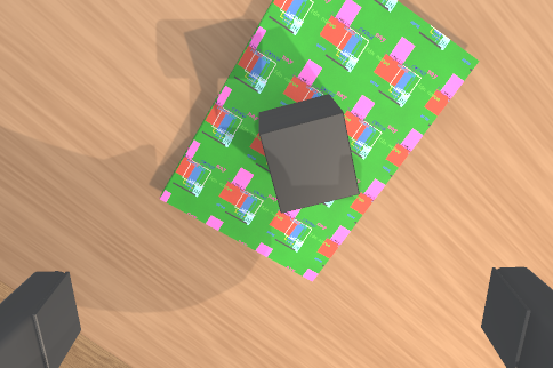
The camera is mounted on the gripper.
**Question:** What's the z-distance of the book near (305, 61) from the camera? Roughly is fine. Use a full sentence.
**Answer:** The distance from the camera to the book near (305, 61) comes out to 16 inches.

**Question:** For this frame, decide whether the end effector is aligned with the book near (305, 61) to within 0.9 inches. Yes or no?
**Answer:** No

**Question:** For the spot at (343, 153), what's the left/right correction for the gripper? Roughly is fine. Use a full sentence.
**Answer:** The lateral shift required before the jaws line up with the spot at (343, 153) is 2 inches to the right.

